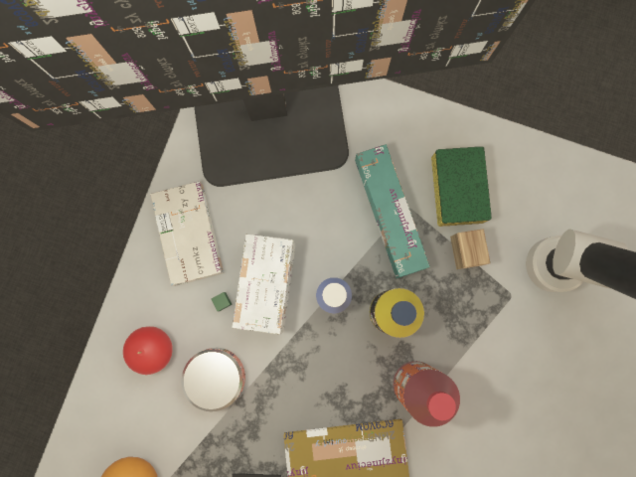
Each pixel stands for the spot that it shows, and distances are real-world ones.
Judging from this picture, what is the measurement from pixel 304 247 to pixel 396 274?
5.47 inches

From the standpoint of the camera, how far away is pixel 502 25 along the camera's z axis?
2.048 feet

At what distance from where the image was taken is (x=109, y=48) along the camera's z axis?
0.543m

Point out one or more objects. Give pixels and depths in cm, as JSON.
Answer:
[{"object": "cube", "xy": [221, 301], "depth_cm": 79.6}]

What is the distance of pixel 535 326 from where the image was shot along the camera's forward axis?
80.9cm

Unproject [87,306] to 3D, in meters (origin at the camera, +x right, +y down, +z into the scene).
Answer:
(-0.604, 0.179, 1.468)

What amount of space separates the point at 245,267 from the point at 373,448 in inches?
12.13

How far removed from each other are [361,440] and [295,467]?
0.322ft

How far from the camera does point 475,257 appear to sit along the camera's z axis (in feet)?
2.543

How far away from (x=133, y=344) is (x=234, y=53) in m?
0.407

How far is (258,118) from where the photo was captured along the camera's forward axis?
0.831 metres

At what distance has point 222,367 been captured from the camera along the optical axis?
771 millimetres

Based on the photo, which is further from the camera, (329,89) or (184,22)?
(329,89)

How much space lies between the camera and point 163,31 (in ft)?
1.730

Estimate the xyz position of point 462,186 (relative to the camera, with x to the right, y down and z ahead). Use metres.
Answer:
(0.206, -0.074, 0.796)

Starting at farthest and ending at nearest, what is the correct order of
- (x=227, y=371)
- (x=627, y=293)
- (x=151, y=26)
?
(x=227, y=371), (x=627, y=293), (x=151, y=26)

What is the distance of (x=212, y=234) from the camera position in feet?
2.640

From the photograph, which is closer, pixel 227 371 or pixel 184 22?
pixel 184 22
